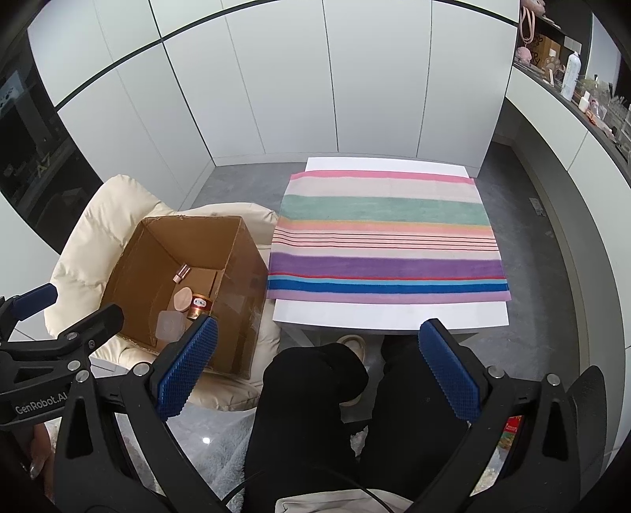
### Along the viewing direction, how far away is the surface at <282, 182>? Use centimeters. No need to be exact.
139 centimeters

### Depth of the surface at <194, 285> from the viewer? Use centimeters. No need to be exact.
60 centimeters

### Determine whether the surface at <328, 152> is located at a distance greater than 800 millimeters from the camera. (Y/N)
Y

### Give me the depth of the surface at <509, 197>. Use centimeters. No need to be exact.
115 centimeters

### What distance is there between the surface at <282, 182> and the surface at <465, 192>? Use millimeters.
1029 millimeters

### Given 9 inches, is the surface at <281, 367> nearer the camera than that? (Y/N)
N

